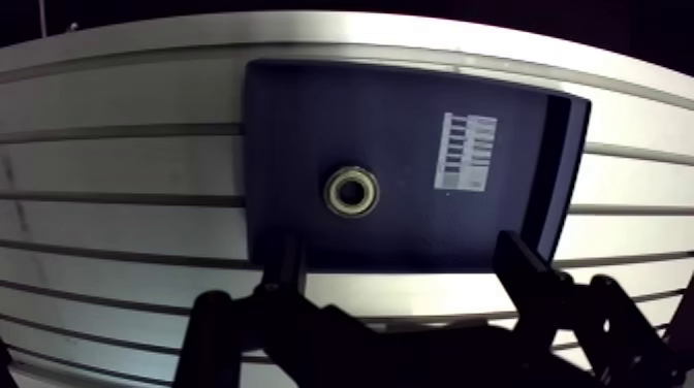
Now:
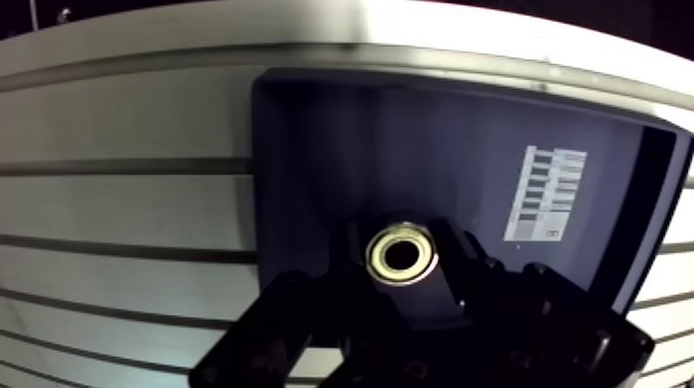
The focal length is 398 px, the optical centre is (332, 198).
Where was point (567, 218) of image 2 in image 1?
[487, 171]
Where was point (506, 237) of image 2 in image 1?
[436, 185]
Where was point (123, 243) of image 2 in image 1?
[142, 192]
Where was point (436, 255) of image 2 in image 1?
[378, 194]
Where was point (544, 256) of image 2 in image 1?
[473, 203]
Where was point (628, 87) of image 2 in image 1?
[535, 68]
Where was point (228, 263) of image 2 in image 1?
[223, 207]
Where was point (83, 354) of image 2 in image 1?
[95, 302]
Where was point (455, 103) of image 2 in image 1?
[386, 81]
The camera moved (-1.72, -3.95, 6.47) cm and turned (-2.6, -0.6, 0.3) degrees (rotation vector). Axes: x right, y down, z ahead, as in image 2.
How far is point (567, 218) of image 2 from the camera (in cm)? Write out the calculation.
In image 1: (487, 171)
Lens distortion: too large to triangulate
Estimated depth ~ 17.9 cm
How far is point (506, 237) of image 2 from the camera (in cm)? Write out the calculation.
In image 1: (436, 185)
Lens distortion: too large to triangulate
Estimated depth ~ 18.3 cm
